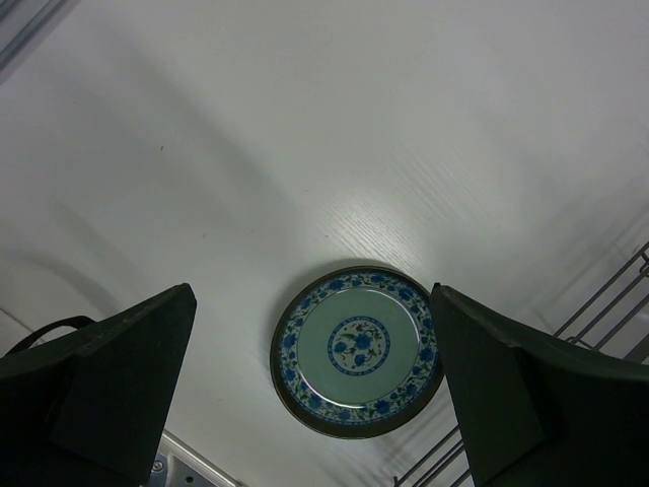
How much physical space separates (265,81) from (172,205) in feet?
0.38

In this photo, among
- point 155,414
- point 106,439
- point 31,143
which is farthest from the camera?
point 31,143

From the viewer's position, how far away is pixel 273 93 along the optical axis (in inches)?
11.75

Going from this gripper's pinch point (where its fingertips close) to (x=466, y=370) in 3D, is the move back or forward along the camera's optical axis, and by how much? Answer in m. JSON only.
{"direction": "back", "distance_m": 0.038}

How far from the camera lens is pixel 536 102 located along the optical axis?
32.7cm

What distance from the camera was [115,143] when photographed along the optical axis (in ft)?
0.94

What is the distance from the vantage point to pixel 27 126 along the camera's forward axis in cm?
27.8

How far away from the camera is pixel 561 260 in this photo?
35.5 centimetres

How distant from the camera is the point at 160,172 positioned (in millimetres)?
296

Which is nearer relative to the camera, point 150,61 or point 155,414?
point 155,414

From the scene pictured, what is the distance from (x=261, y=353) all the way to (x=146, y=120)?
0.658 feet

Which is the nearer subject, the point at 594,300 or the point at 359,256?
the point at 359,256

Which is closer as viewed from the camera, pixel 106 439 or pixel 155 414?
pixel 106 439

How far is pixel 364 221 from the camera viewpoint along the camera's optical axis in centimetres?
32.4

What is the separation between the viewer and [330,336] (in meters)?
0.33

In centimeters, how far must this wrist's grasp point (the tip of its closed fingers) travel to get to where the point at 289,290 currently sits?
17.7

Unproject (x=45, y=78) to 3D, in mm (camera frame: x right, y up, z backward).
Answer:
(-198, 116, -275)

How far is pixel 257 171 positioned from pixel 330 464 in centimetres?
26.2

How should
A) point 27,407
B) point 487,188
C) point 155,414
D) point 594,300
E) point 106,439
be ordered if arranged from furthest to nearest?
point 594,300
point 487,188
point 155,414
point 106,439
point 27,407

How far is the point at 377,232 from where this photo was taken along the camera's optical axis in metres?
0.33

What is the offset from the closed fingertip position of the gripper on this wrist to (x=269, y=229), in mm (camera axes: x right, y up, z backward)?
(-40, 30, -165)

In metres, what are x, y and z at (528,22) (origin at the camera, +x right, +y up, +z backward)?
(0.161, 0.178, -0.316)

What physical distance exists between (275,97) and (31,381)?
0.27m

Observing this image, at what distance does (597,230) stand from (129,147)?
15.76 inches

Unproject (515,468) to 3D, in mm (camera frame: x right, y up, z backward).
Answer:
(40, -48, -84)

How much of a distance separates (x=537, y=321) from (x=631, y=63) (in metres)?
0.24

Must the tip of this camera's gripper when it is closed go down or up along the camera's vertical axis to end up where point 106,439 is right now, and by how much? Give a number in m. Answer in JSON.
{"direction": "down", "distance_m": 0.026}
